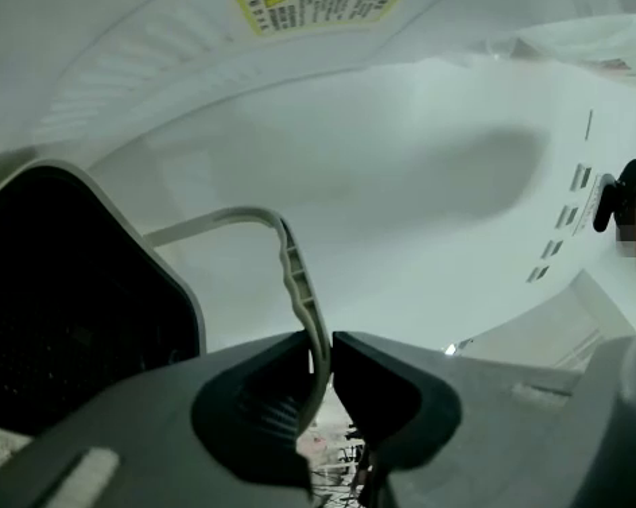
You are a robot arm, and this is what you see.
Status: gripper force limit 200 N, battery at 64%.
Q1. Range to point [236, 247] in cm? Tell me briefly.
A1. Somewhere near 34.8 centimeters.

Q2. What's the z-distance of the spot located at [299, 276] from the camera in cm? Tell me briefly.
A2. Estimated at 11.2 centimeters.

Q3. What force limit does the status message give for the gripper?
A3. 200 N

Q4. How far does the camera sit from point [173, 169] in cm? Tell me briefly.
A4. Its depth is about 25.5 centimeters.

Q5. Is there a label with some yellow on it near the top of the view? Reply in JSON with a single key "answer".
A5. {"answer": "yes"}

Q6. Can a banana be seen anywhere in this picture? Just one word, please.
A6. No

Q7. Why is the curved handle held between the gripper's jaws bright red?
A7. The curved handle between the jaws is actually a pale grey or beige, not red.

